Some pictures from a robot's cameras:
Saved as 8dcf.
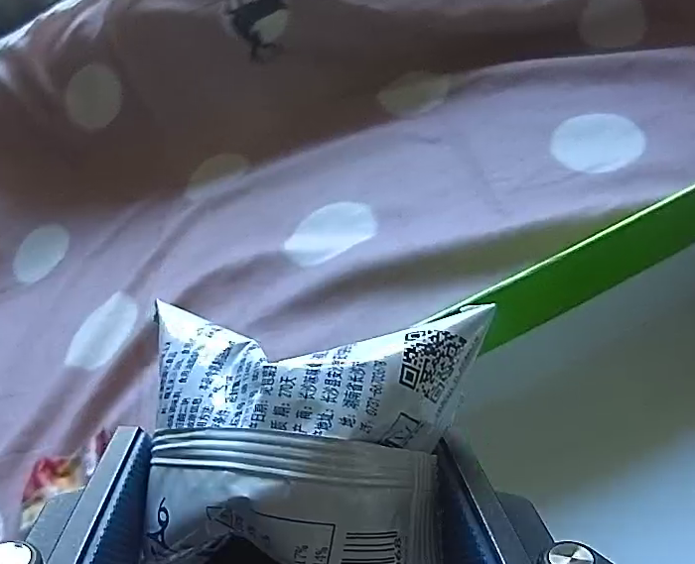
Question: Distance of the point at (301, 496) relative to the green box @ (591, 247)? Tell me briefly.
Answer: ~0.206 metres

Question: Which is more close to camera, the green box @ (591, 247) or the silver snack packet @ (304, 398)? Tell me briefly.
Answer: The silver snack packet.

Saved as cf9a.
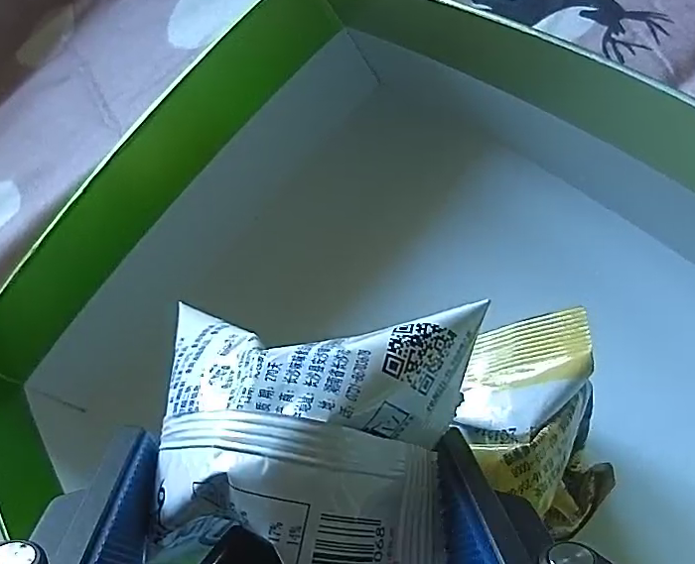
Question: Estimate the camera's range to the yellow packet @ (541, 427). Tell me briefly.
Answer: 0.122 metres from the camera.

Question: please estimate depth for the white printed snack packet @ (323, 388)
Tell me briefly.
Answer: Maybe 0.096 metres.

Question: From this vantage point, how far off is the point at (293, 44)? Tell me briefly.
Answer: Approximately 0.216 metres.

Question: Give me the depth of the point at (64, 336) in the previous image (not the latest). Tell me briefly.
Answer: The depth is 0.460 metres.

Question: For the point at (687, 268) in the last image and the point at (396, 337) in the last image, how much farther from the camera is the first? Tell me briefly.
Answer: Depth difference is 0.070 metres.

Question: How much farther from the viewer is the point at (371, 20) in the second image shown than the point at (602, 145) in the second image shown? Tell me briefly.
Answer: 0.043 metres.

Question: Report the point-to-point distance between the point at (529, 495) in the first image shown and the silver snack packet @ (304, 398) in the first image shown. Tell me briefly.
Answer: 0.194 metres

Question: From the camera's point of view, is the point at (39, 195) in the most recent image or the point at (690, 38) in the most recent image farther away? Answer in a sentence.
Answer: That would be the point at (39, 195) in the most recent image.

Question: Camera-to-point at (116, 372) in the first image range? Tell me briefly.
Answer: 0.400 metres or so.

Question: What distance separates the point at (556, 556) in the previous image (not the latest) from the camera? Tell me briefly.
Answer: Somewhere near 0.078 metres.

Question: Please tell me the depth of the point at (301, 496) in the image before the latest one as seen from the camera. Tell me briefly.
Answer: 0.088 metres or so.

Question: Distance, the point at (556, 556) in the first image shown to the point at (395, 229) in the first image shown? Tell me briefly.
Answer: 0.346 metres

